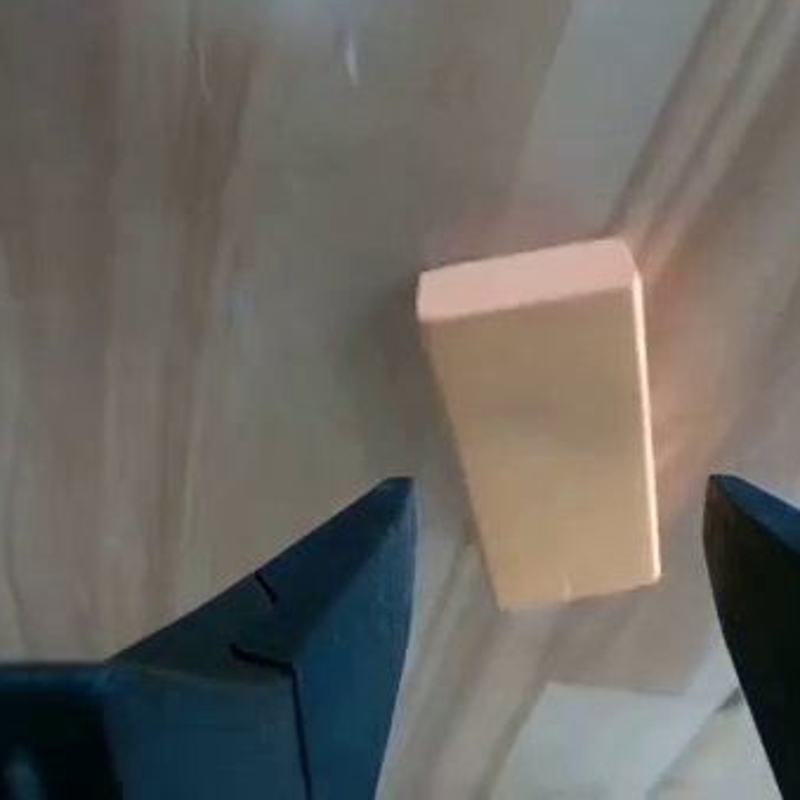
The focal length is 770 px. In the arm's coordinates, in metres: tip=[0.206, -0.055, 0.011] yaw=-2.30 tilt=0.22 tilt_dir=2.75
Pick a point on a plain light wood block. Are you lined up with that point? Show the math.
Plain light wood block: at (541, 423)
Going straight down, the gripper lands at: (559, 458)
Gap right in the image ≈ -0.002 m
Gap up in the image ≈ 0.007 m
Image right, in the arm's axes = (cos(yaw), sin(yaw)) = (cos(-2.30), sin(-2.30)) = (-0.666, -0.746)
Image up, in the arm's axes = (-sin(yaw), cos(yaw)) = (0.746, -0.666)
Move = gap right × image right + gap up × image up = -0.002 × (-0.666, -0.746) + 0.007 × (0.746, -0.666) = (0.007, -0.003) m
Goal = tip + move = (0.206, -0.055) + (0.007, -0.003) = (0.213, -0.058) m
Distance to move = √(0.007² + (-0.003)²) = 0.008 m
Lined up (within 0.02 m)? 0.008 < 0.02, so yes
